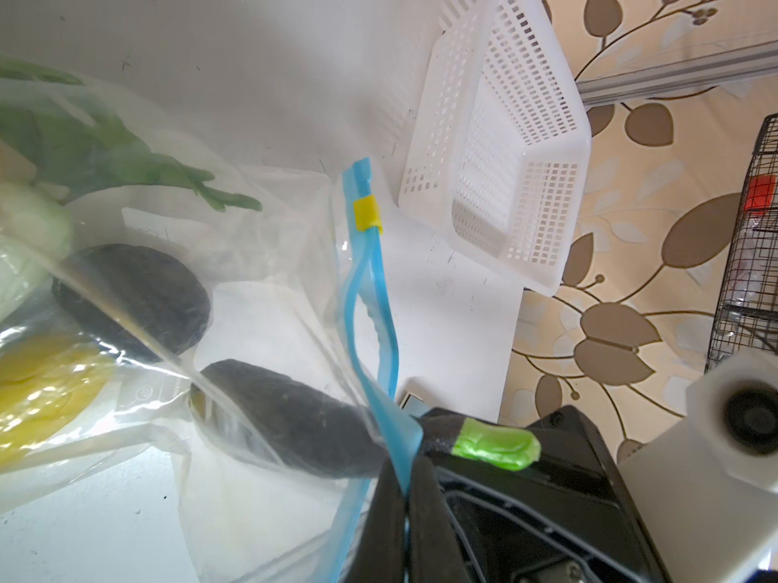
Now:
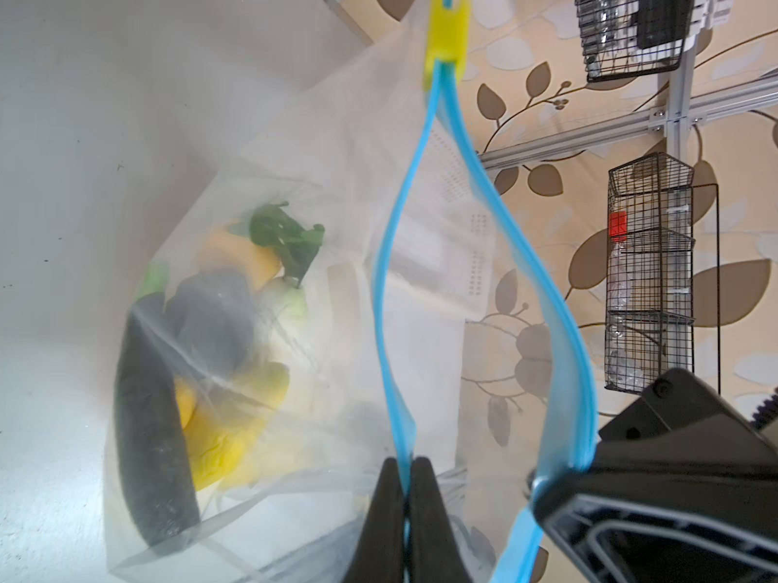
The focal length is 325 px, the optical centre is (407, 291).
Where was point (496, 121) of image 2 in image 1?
[602, 40]
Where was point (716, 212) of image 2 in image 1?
out of view
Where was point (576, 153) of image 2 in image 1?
[702, 89]
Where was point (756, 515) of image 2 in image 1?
on the gripper
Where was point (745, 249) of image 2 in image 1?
out of view
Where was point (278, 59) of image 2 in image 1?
out of view
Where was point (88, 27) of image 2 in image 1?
out of view
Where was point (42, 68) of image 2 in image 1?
out of view
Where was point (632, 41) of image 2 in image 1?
out of view
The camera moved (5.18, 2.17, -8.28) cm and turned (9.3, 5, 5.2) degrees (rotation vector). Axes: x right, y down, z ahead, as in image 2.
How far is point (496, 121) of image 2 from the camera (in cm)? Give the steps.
Same point in image 1: (602, 40)
Lens distortion: small, but non-square pixels can throw off triangulation
Depth by eye ~ 73.3 cm
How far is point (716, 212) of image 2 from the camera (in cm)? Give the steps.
Same point in image 1: out of view, so can't triangulate
Depth by eye ~ 57.1 cm
